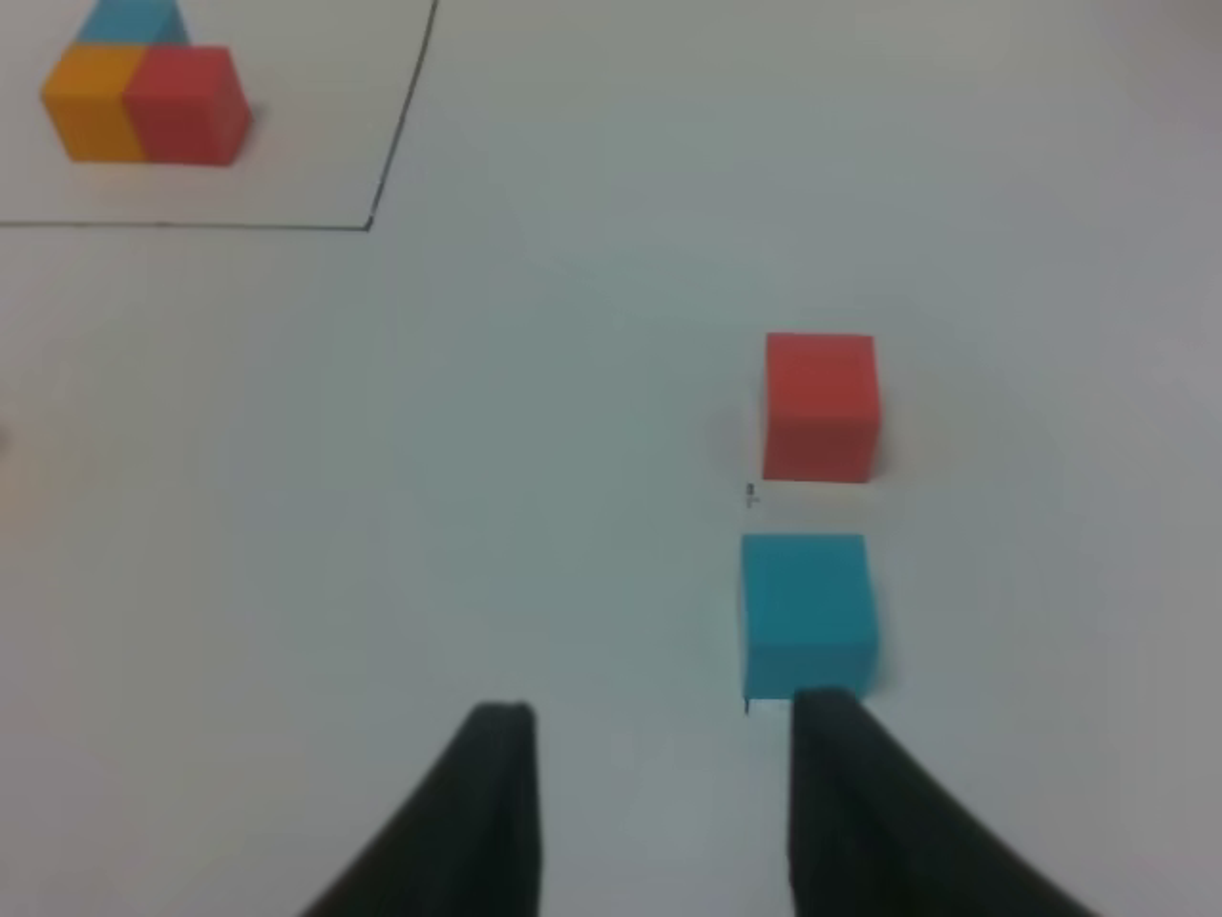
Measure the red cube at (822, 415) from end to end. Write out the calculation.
Actual span ≈ 5.4 cm
Edge pixels: (822, 480), (824, 334)
Span in the image = √((824 − 822)² + (480 − 334)²) = 146 px
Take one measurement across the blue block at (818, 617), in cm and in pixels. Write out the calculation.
Actual span ≈ 4.1 cm
Edge pixels: (743, 617), (875, 617)
Span in the image = 875 − 743 = 132 px
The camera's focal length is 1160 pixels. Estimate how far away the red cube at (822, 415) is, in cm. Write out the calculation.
Depth = focal length × actual span / span in the image = 1160 × 5.4 / 146 = 42.9 cm
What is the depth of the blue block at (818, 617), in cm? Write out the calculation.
Depth = focal length × actual span / span in the image = 1160 × 4.1 / 132 = 36.0 cm
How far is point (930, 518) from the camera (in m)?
0.429
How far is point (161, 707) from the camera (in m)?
0.388
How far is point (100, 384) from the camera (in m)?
0.481
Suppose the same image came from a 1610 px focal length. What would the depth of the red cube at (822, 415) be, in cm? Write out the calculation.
Depth = focal length × actual span / span in the image = 1610 × 5.4 / 146 = 59.5 cm
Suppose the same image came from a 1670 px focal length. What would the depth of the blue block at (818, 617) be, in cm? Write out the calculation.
Depth = focal length × actual span / span in the image = 1670 × 4.1 / 132 = 51.9 cm
